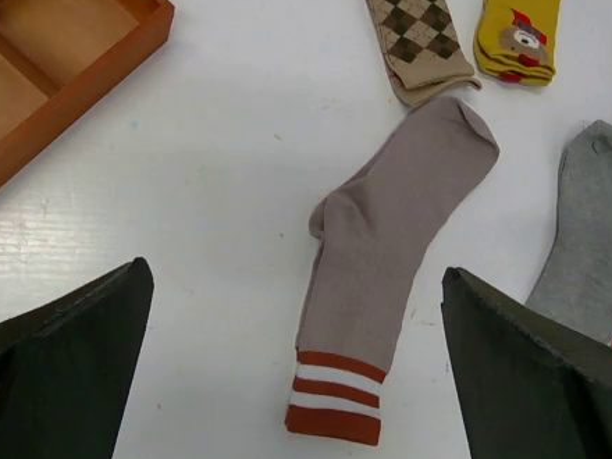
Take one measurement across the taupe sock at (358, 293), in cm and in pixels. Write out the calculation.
True size ≈ 28.2 cm
Endpoints: (300, 431), (442, 97)
Size in pixels = sqrt((442 - 300)^2 + (431 - 97)^2) = 363 px
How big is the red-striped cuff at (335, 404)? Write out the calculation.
True size ≈ 5.5 cm
Endpoints: (330, 437), (343, 357)
Size in pixels = sqrt((343 - 330)^2 + (437 - 357)^2) = 81 px
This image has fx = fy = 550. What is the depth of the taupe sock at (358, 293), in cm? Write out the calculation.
Depth = focal length * true size / size in pixels = 550 * 28.2 / 363 = 42.7 cm
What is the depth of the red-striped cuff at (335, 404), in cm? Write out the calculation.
Depth = focal length * true size / size in pixels = 550 * 5.5 / 81 = 37.3 cm
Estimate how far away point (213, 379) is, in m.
0.37
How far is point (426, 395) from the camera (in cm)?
42.4
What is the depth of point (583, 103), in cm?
54.0
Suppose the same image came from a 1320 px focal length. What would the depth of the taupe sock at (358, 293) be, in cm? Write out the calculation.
Depth = focal length * true size / size in pixels = 1320 * 28.2 / 363 = 102.5 cm
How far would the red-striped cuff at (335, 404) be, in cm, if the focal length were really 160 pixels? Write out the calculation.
Depth = focal length * true size / size in pixels = 160 * 5.5 / 81 = 10.9 cm
